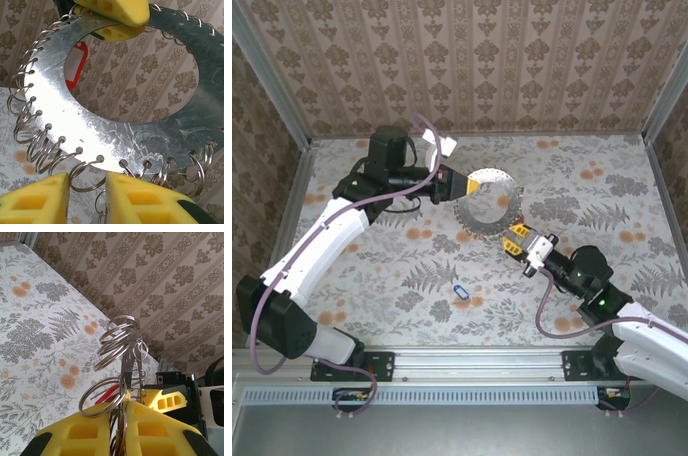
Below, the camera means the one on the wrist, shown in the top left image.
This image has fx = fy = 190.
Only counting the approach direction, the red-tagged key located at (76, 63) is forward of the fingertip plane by 8.7 cm.
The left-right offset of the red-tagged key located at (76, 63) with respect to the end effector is 0.8 cm left.
